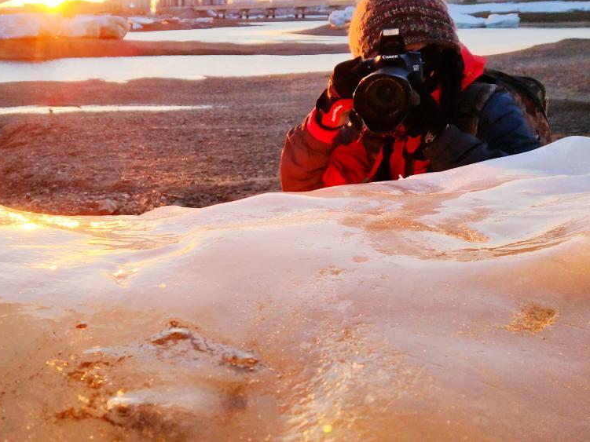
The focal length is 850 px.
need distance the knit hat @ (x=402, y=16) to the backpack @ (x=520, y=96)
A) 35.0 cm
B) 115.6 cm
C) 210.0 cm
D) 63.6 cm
A

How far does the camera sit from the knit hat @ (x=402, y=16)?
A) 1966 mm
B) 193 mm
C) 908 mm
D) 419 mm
A

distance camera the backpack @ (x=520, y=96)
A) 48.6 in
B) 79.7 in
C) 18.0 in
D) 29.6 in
B

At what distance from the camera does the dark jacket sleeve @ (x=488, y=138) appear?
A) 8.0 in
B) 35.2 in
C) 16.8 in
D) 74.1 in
D

